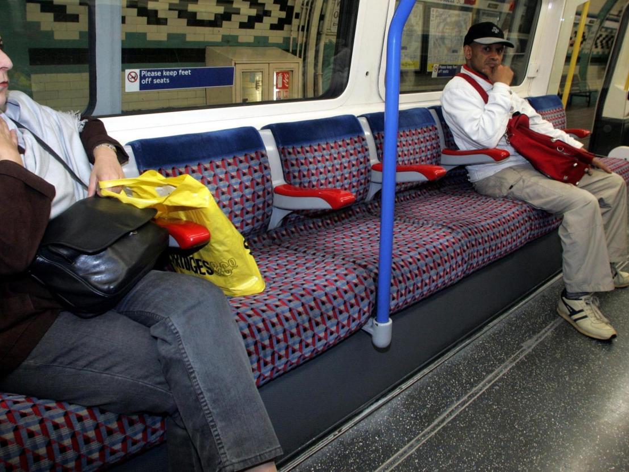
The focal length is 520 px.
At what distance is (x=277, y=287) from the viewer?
1.92 m

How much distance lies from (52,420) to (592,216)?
272 centimetres

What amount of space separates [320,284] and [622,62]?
641 cm

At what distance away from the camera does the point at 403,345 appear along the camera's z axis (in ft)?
7.60

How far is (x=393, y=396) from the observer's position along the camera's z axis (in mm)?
2241

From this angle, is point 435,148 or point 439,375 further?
point 435,148

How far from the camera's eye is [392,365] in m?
2.28

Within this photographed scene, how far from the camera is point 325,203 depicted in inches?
85.8

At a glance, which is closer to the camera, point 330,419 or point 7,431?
point 7,431

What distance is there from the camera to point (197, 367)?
134 cm

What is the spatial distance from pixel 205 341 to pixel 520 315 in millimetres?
2181

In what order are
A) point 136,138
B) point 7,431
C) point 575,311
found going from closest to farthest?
point 7,431 < point 136,138 < point 575,311

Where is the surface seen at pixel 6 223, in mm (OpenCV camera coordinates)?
(-717, -29, 1207)

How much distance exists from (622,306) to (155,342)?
281 cm

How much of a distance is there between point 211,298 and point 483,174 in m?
2.42

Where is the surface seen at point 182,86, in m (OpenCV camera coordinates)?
(-0.62, -0.70, 2.45)

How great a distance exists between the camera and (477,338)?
2726 millimetres

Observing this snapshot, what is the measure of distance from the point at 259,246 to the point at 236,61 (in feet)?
3.24

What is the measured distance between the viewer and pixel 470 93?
3.15 m

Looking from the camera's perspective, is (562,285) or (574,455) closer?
(574,455)

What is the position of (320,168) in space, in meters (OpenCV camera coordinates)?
(0.03, -0.34, 2.64)

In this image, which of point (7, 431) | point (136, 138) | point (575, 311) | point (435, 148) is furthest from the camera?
point (435, 148)

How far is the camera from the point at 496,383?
2339 millimetres
